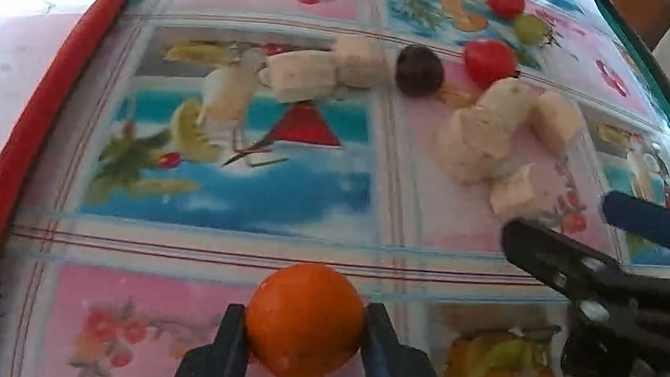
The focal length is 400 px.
To make the orange at <303, 317>'s bounding box enclose the beige chunk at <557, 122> as well, do you extend it on the right or left side?
A: left B: right
B: right

If you stood behind the lens, would the beige chunk be on your right compared to the dark round fruit at <418, 70>?
A: no B: yes
B: yes

If the picture were gradually cropped from its left side, which of the red tomato at <489, 61> or the orange at <303, 317> would survive longer?
A: the red tomato B: the orange
A: the red tomato

Where should a robot be, left or right of the red tomato at <489, 61>, to pull it away from the side edge of the picture it's nearest?
A: right B: left
B: left

To get the orange at <303, 317> sharp after focusing on the beige chunk, would the focus have to move closer in?
A: yes B: no
A: yes

